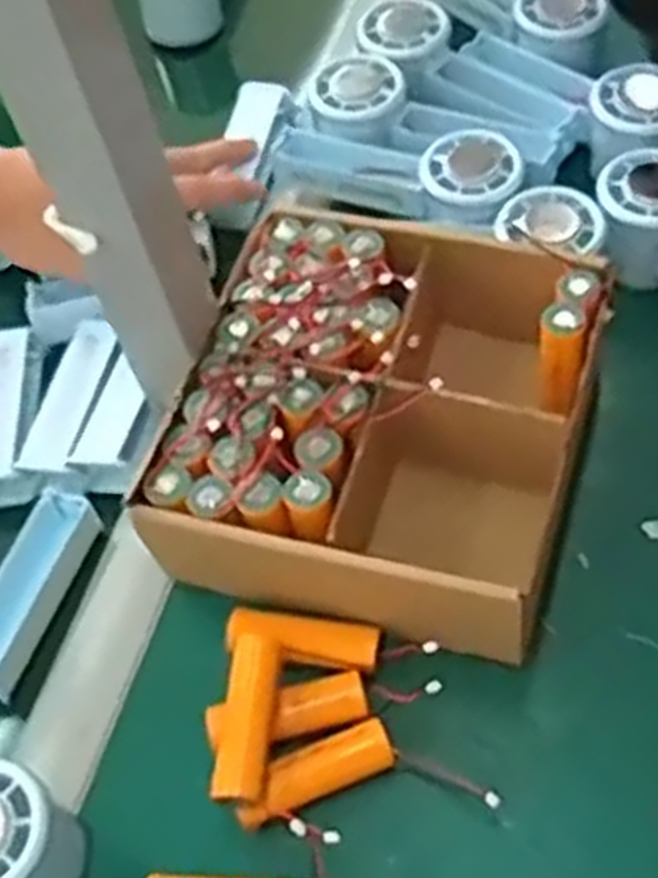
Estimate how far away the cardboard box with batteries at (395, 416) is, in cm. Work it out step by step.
Endpoints: (190, 377), (579, 471)
True span ≈ 19.7 cm
Apparent span = √((579 - 190)² + (471 - 377)²) = 400 px
Focal length ≈ 1130 px
Depth = focal length · true span / apparent span = 1130 · 19.7 / 400 = 55.7 cm
